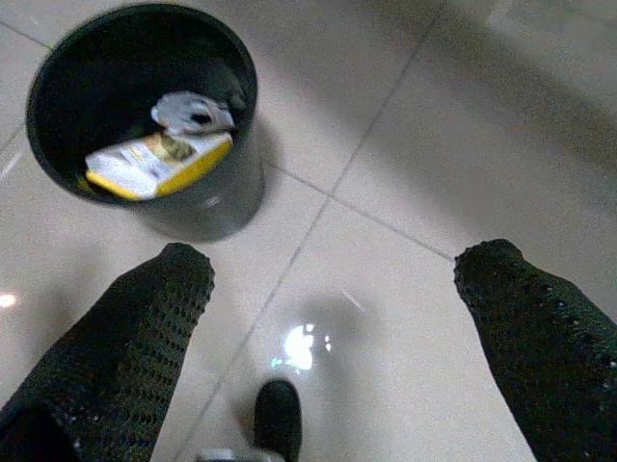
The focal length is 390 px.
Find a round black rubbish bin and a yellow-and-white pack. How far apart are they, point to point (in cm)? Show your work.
Round black rubbish bin: pixel (80, 106), depth ≈ 48.7 cm
Yellow-and-white pack: pixel (148, 167), depth ≈ 49.1 cm
Gap across the image ≈ 11.4 cm
Depth gap = 49.1 - 48.7 = 0.4 cm
Straight-line distance = √(gap across the image² + depth gap²) = √(11.4² + 0.4²) = 11.4 cm
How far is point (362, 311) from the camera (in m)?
0.60
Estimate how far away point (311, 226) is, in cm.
64.0
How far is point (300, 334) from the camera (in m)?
0.60
